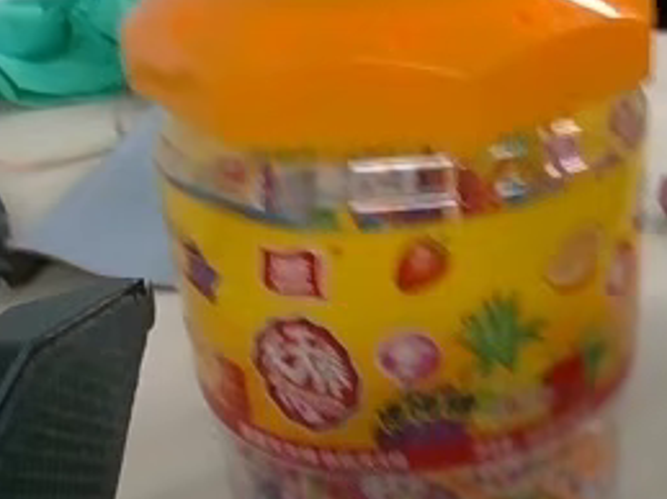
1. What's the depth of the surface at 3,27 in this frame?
Approx. 73.9 cm
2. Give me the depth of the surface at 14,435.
Approx. 7.1 cm
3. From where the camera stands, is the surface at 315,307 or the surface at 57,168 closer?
The surface at 315,307
